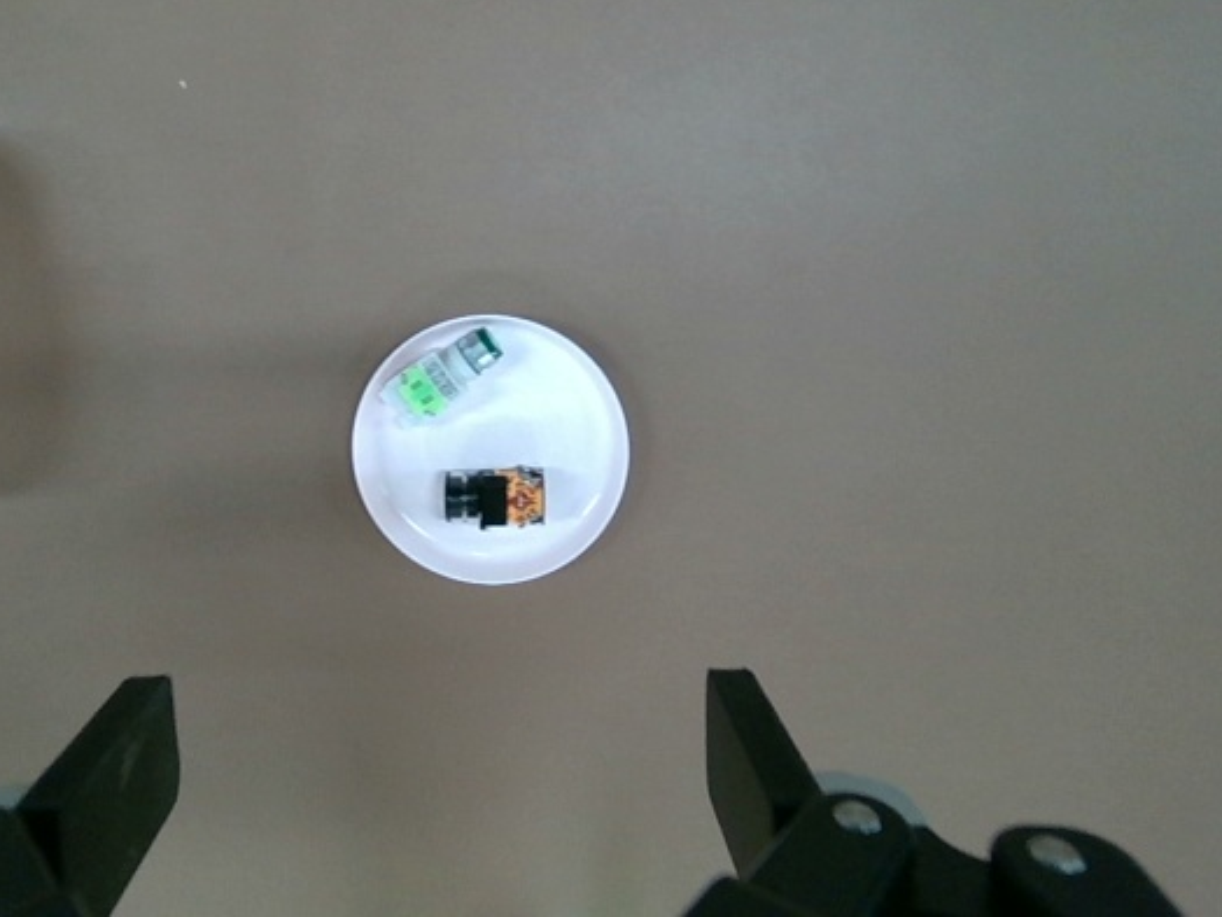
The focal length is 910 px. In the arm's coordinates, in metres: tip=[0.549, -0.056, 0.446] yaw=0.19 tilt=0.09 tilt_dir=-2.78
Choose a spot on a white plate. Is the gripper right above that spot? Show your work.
White plate: pixel (544, 409)
Going straight down, the gripper lands at: (535, 362)
Offset right in the picture ≈ 0.006 m
Offset up in the picture ≈ -0.032 m
Picture right, in the arm's axes = (cos(yaw), sin(yaw)) = (cos(0.19), sin(0.19)) = (0.982, 0.189)
Picture up, in the arm's axes = (-sin(yaw), cos(yaw)) = (-0.189, 0.982)
Move = offset right × picture right + offset up × picture up = 0.006 × (0.982, 0.189) + (-0.032) × (-0.189, 0.982) = (0.012, -0.030) m
Goal = tip + move = (0.549, -0.056) + (0.012, -0.030) = (0.561, -0.086) m
Length of the move = √(0.012² + (-0.030)²) = 0.032 m
Lined up (within 0.02 m)? 0.032 ≥ 0.02, so no
